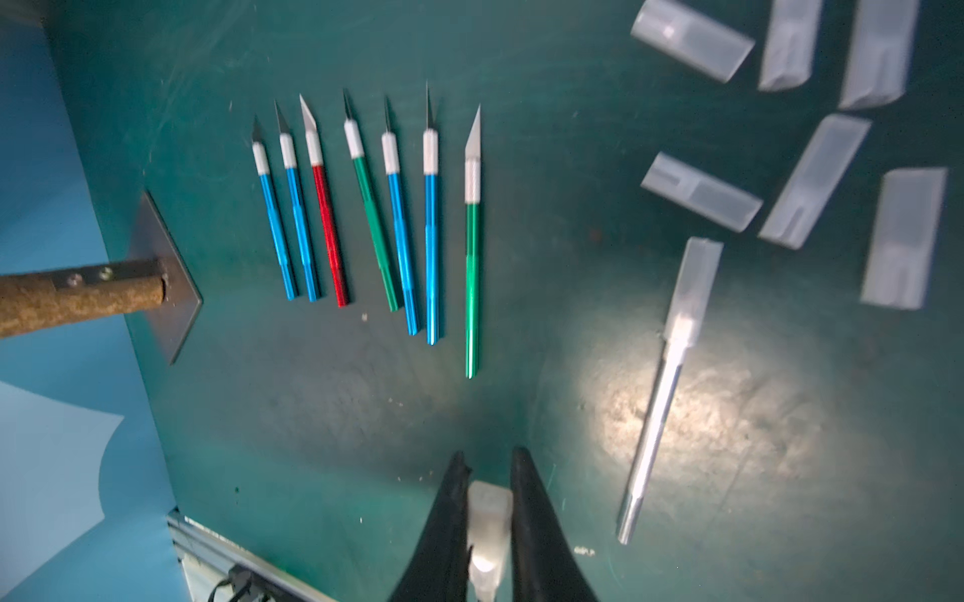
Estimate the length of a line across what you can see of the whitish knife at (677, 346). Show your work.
True size ≈ 14.7 cm
Edge pixels: (624, 544), (706, 239)
Size in the image = √((706 − 624)² + (544 − 239)²) = 316 px
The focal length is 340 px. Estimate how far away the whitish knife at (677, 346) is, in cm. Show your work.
Distance = focal length × true size ÷ size in the image = 340 × 14.7 ÷ 316 = 15.8 cm
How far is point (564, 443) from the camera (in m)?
0.181
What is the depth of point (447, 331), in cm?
20.6
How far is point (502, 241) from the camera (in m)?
0.179
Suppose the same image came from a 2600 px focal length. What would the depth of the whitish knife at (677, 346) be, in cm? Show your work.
Distance = focal length × true size ÷ size in the image = 2600 × 14.7 ÷ 316 = 120.9 cm
